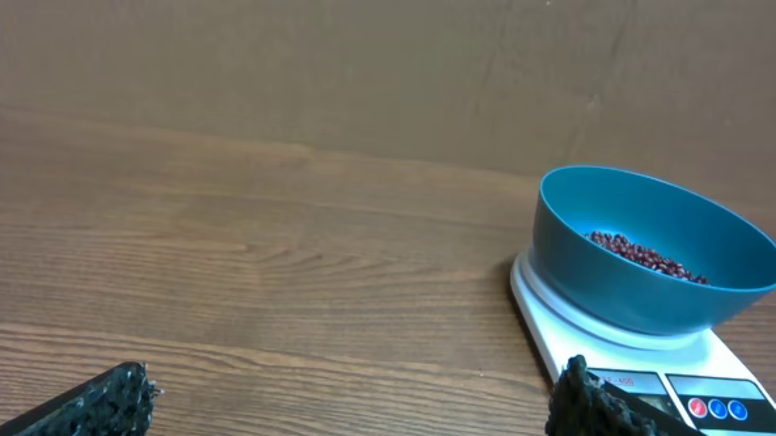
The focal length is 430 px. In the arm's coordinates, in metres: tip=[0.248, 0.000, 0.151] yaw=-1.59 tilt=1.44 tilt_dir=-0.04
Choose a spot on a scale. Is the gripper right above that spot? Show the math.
Scale: at (685, 373)
Spot straight below the gripper: below the picture
Gap right in the picture ~ 0.254 m
Gap up in the picture ~ 0.137 m
Picture right, in the arm's axes = (cos(yaw), sin(yaw)) = (cos(-1.59), sin(-1.59)) = (-0.019, -1.000)
Picture up, in the arm's axes = (-sin(yaw), cos(yaw)) = (1.000, -0.019)
Move = gap right * picture right + gap up * picture up = 0.254 * (-0.019, -1.000) + 0.137 * (1.000, -0.019) = (0.132, -0.257) m
Target = tip + move = (0.248, 0.000) + (0.132, -0.257) = (0.380, -0.257) m
Distance to move = sqrt(0.132**2 + (-0.257)**2) = 0.289 m
Lined up (within 0.02 m)? 0.289 >= 0.02, so no
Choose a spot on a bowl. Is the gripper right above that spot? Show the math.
Bowl: at (594, 198)
Spot straight below the gripper: below the picture
Gap right in the picture ~ 0.233 m
Gap up in the picture ~ 0.289 m
Picture right, in the arm's axes = (cos(yaw), sin(yaw)) = (cos(-1.59), sin(-1.59)) = (-0.019, -1.000)
Picture up, in the arm's axes = (-sin(yaw), cos(yaw)) = (1.000, -0.019)
Move = gap right * picture right + gap up * picture up = 0.233 * (-0.019, -1.000) + 0.289 * (1.000, -0.019) = (0.285, -0.238) m
Target = tip + move = (0.248, 0.000) + (0.285, -0.238) = (0.533, -0.238) m
Distance to move = sqrt(0.285**2 + (-0.238)**2) = 0.371 m
Lined up (within 0.02 m)? 0.371 >= 0.02, so no
